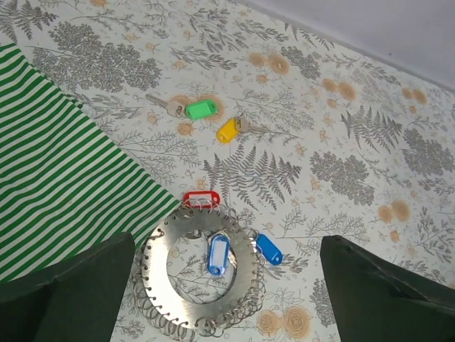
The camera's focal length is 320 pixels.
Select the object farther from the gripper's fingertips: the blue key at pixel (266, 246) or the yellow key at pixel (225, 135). yellow key
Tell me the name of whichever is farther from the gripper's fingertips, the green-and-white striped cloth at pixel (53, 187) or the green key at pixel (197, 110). green key
